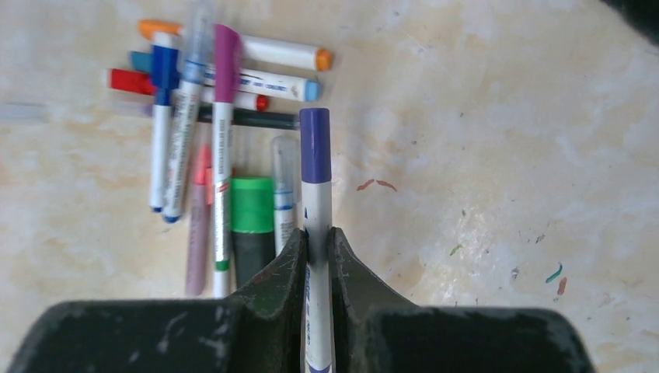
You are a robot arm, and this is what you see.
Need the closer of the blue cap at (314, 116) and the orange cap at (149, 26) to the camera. The blue cap
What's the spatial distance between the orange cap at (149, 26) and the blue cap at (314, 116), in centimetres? Around 14.5 centimetres
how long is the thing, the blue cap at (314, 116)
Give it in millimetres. Around 30 millimetres
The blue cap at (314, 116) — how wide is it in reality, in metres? Around 0.012 metres
